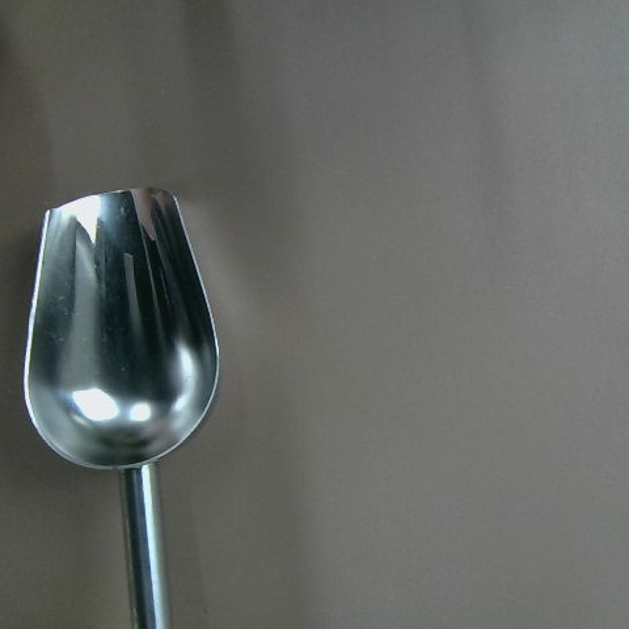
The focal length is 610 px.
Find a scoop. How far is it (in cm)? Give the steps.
Pixel: (119, 334)
Edges: (26, 396), (206, 415)
Apparent span = sqrt((206 - 26)^2 + (415 - 396)^2) = 181 px
Physical span ≈ 8.8 cm
Distance = focal length * physical span / apparent span = 610 * 8.8 / 181 = 29.7 cm
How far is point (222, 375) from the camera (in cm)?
34.1
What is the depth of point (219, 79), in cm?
33.6
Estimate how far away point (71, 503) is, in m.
0.341
